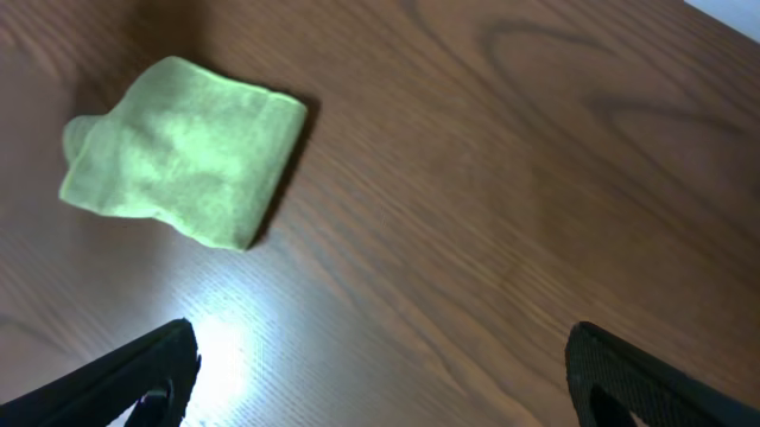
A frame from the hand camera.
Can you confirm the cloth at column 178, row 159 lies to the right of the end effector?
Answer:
No
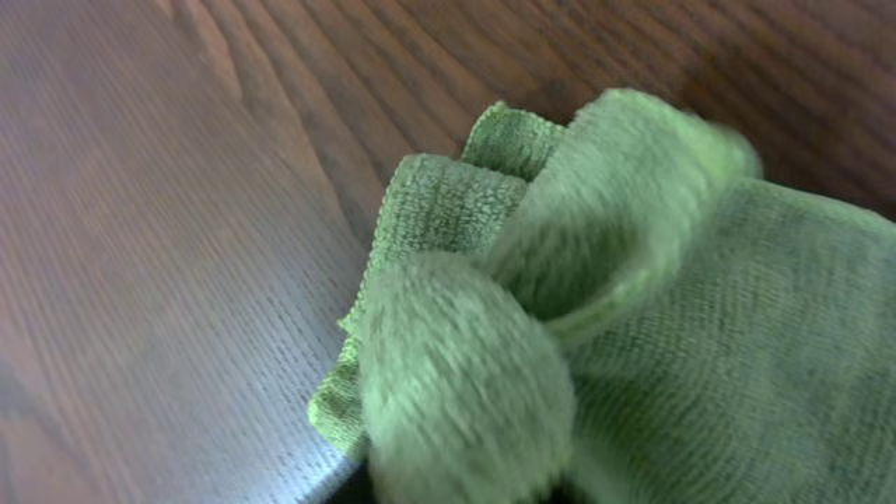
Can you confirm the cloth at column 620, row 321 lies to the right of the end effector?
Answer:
Yes
